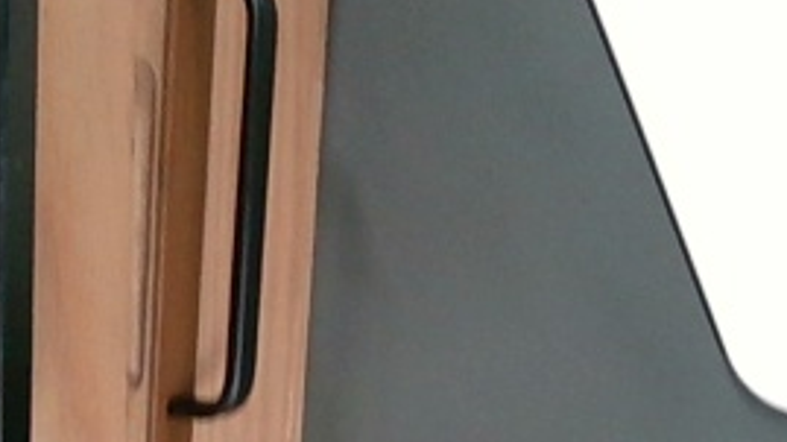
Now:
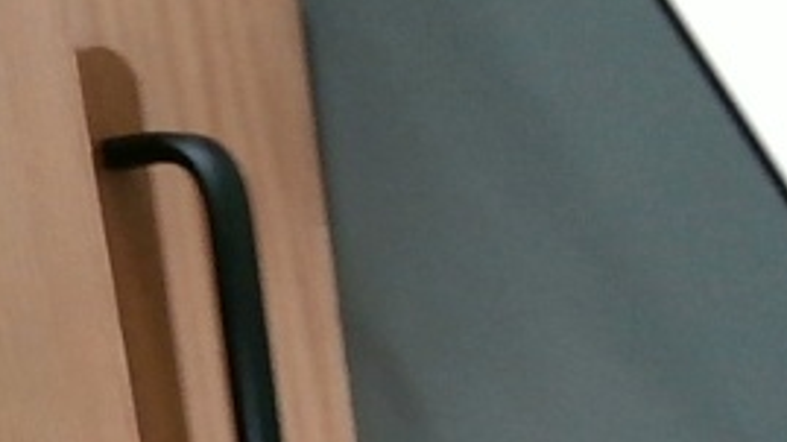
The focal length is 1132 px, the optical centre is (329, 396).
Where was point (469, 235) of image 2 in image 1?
[419, 108]
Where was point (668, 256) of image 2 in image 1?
[547, 142]
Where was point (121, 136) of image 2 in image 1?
out of view
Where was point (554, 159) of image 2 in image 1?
[484, 64]
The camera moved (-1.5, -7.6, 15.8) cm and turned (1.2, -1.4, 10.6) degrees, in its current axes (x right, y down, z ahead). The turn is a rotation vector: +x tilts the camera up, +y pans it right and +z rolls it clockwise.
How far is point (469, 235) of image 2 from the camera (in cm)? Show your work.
In image 1: (419, 108)
Lens distortion: small
Corrected for the turn = (419, 108) rotated by (-1.2, 1.4, -10.6) degrees = (394, 118)
Shift in y = 118 - 235 = -117 px
Pixels from centre = 118 - 396 = -278 px
Depth = (focal length · move down - pixels from centre · move ahead) / shift = (1132 · (-7.6) - (-278) · 15.8) / (-117) = (-8603.2 - (-4392.4)) / (-117) = -4210.8 / (-117) = 36.0 cm
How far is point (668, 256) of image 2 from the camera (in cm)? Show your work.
In image 1: (547, 142)
Lens distortion: small
Corrected for the turn = (547, 142) rotated by (-1.2, 1.4, -10.6) degrees = (526, 127)
Shift in x = 526 - 668 = -142 px
Pixels from centre = 526 - 329 = 197 px
Depth = (focal length · move right - pixels from centre · move ahead) / shift = (1132 · (-1.5) - 197 · 15.8) / (-142) = (-1698 - 3112.6) / (-142) = -4810.6 / (-142) = 33.9 cm
